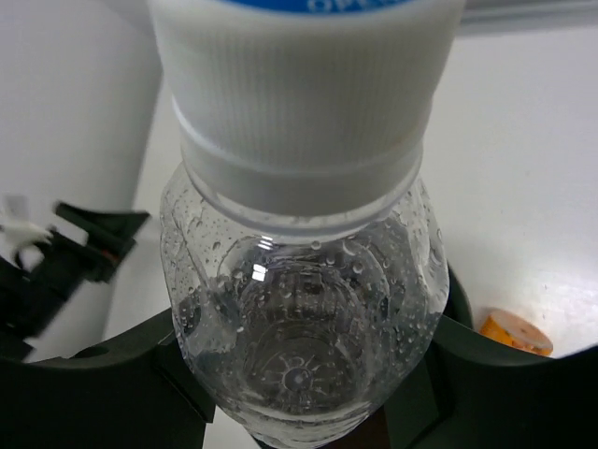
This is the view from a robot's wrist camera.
Along the viewing direction, how far away is the surface at column 64, row 206 in mm? Return JSON. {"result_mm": 467}
i need the depth for the surface at column 109, row 94
I need it in mm. Return JSON. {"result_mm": 796}
How much distance separates the camera from the surface at column 443, row 357 in mm? Return JSON. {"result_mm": 71}
